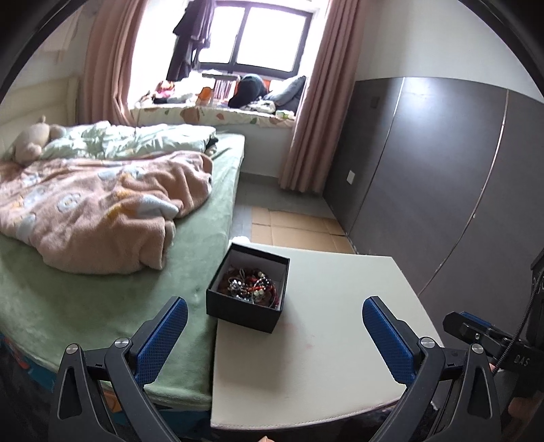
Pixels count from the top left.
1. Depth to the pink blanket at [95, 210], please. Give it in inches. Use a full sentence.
Seen from the camera, the pink blanket at [95, 210] lies at a depth of 11 in.
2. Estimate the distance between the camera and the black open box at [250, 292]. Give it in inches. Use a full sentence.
Relative to the camera, the black open box at [250, 292] sits at a depth of 12 in.
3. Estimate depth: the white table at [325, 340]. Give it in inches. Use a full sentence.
Along the camera's viewing axis, the white table at [325, 340] is 12 in out.
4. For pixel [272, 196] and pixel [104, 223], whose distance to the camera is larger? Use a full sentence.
Of the pair pixel [272, 196] and pixel [104, 223], the one farther out is pixel [272, 196].
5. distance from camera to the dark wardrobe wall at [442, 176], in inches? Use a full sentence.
The image puts the dark wardrobe wall at [442, 176] at a depth of 25 in.
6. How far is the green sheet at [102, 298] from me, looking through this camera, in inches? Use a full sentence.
The z-distance from the camera to the green sheet at [102, 298] is 10 in.
